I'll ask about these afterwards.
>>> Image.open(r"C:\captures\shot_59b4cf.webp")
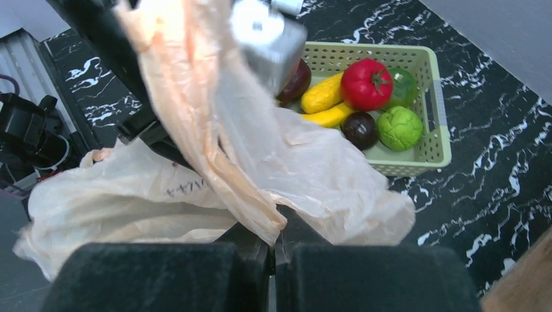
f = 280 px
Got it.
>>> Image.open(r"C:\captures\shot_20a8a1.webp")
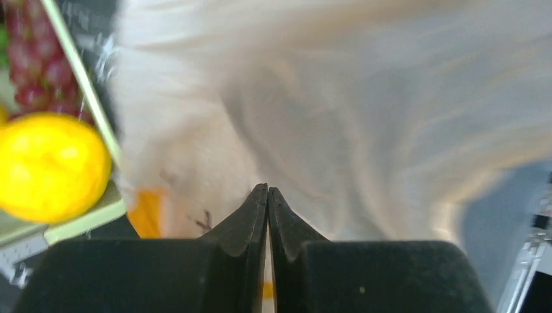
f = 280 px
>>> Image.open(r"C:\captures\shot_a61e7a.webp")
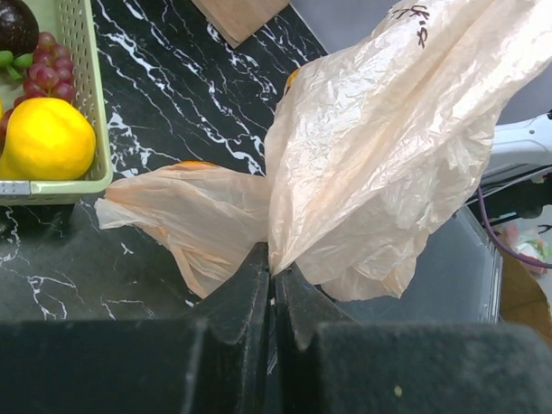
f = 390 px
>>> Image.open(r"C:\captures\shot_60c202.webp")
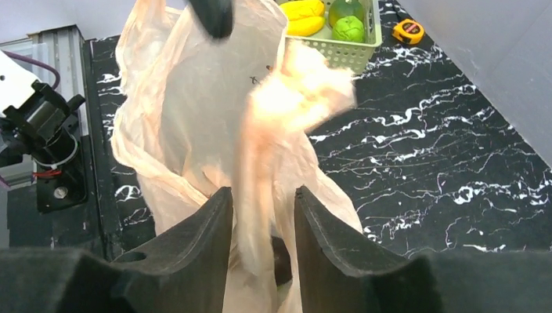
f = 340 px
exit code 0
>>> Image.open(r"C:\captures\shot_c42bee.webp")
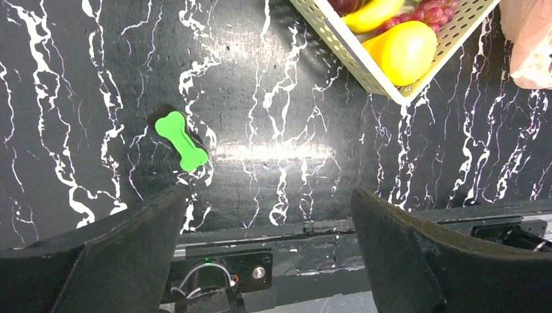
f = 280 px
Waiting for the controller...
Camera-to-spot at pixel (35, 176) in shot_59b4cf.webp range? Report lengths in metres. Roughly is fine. around 0.47 m
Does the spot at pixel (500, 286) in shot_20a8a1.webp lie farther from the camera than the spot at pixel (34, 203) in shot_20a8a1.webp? yes
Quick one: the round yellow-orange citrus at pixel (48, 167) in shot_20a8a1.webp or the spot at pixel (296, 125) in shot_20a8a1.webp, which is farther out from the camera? the spot at pixel (296, 125) in shot_20a8a1.webp
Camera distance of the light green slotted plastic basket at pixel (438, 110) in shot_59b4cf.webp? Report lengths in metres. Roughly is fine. around 0.42 m
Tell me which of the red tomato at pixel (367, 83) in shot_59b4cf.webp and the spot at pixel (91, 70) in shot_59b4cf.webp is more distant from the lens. the spot at pixel (91, 70) in shot_59b4cf.webp
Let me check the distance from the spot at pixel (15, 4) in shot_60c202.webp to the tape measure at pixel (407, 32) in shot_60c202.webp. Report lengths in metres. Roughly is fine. around 0.79 m
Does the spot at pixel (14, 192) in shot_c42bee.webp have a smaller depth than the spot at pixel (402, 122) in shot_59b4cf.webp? yes
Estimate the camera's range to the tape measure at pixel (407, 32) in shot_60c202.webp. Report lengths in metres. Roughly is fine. around 0.73 m
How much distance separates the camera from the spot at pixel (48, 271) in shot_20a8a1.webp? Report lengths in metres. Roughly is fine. around 0.03 m
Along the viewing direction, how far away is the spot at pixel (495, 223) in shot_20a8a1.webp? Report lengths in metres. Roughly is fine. around 0.55 m
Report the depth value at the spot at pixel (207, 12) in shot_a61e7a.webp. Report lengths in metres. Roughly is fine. around 0.60 m
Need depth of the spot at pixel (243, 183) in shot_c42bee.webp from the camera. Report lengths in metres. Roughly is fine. around 0.40 m
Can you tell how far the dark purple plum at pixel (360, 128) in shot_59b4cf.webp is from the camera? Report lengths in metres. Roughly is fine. around 0.44 m
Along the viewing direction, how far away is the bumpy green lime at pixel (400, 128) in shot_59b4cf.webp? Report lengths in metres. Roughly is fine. around 0.43 m
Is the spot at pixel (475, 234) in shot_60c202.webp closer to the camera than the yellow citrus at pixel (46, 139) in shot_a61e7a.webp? no
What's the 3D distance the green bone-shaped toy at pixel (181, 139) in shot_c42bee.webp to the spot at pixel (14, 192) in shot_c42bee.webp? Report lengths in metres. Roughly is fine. around 0.20 m
